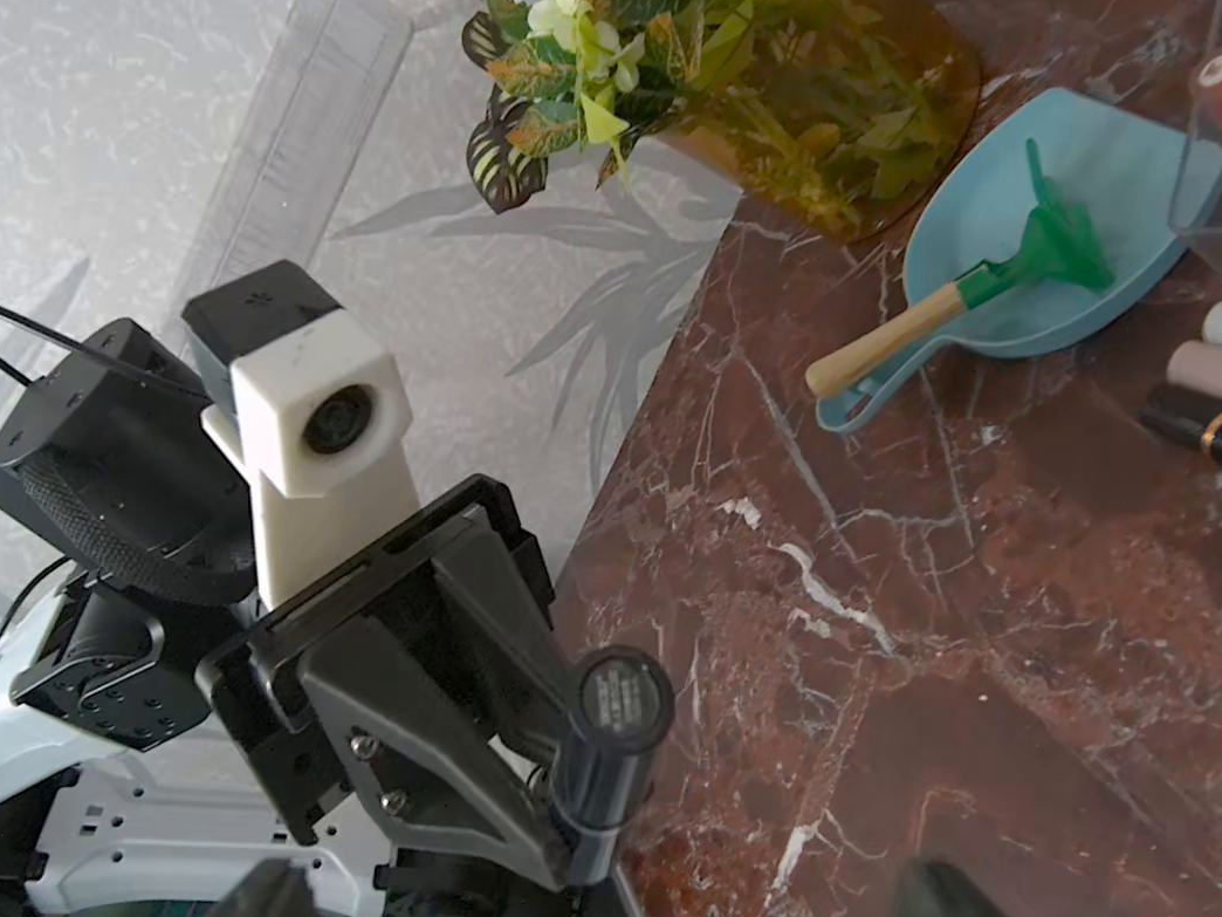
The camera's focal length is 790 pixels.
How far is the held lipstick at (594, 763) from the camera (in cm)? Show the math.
Actual size ≈ 1.8 cm
Edges: (553, 754), (647, 775)
Size in the image = √((647 − 553)² + (775 − 754)²) = 96 px
Distance from the camera = focal length × actual size / size in the image = 790 × 1.8 / 96 = 14.8 cm
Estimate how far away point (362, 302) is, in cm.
72.4
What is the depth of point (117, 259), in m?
0.657
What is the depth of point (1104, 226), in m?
0.387
